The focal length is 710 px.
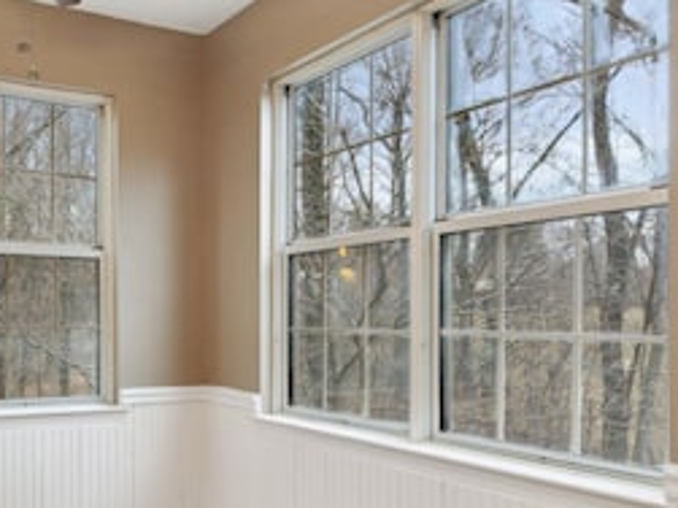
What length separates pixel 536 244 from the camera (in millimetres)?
2255

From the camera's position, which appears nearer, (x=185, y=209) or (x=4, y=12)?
(x=4, y=12)

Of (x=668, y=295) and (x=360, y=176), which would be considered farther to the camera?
(x=360, y=176)

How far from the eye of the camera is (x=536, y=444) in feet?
7.25

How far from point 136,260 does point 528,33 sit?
5.84ft

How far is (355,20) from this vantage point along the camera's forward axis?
2734mm

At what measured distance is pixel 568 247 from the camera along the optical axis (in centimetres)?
218

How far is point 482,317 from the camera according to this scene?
2.37m

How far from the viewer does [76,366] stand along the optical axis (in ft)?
9.93

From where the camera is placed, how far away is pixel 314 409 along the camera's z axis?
295 cm

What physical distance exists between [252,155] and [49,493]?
1713 mm

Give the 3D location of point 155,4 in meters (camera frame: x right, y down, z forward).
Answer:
(-0.81, -1.08, 3.09)

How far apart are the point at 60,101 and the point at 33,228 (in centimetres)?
59

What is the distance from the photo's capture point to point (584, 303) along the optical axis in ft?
7.00

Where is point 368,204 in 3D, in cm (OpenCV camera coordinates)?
(7, -18, 278)

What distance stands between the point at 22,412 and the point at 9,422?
77 millimetres

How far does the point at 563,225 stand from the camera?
7.22 ft

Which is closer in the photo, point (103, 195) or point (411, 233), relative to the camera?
point (411, 233)

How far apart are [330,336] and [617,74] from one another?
1302 millimetres

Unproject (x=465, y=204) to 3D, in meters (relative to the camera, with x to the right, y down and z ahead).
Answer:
(0.36, -0.15, 2.46)

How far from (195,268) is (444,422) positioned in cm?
148

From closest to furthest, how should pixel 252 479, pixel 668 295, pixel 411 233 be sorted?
pixel 668 295, pixel 411 233, pixel 252 479

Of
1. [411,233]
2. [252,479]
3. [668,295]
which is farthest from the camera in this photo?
[252,479]
